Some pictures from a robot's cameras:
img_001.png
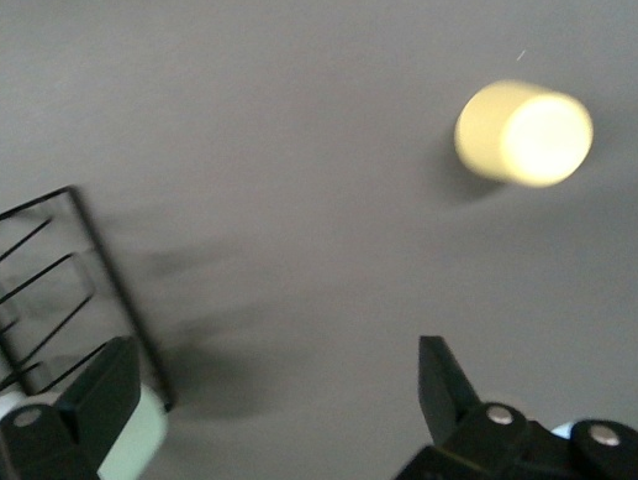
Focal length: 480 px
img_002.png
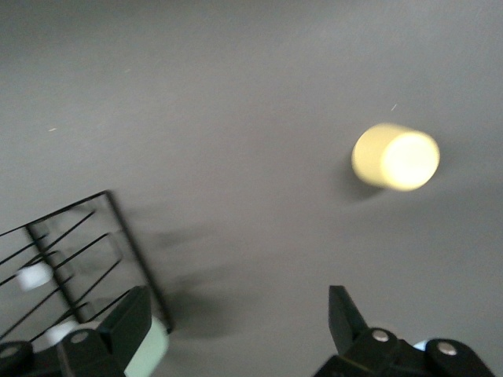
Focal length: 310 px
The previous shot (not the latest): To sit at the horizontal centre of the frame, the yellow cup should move left.
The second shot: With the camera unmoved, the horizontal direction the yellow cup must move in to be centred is left.
